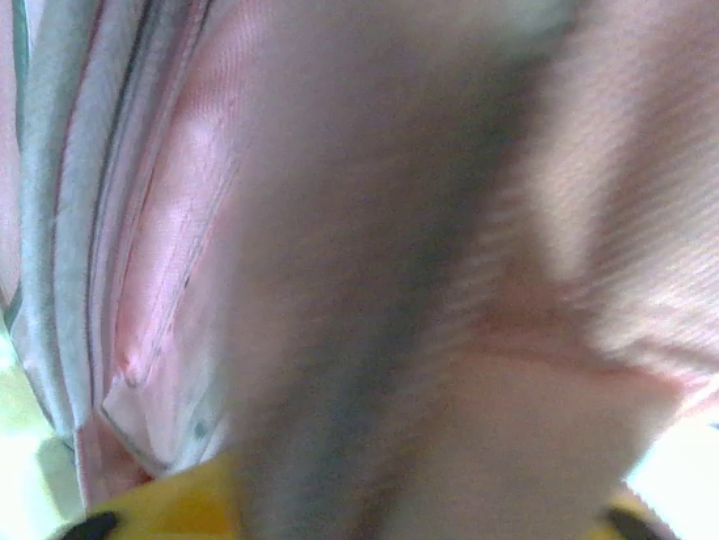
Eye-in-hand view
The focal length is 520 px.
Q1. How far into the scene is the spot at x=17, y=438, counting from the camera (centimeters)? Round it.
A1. 56 cm.

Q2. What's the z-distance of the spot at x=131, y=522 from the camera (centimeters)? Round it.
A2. 6 cm.

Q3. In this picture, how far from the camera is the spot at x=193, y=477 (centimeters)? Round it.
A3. 7 cm.

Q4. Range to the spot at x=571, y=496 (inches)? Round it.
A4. 3 in.

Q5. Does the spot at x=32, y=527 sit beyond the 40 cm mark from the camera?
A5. Yes.

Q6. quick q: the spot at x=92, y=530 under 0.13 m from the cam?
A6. Yes.

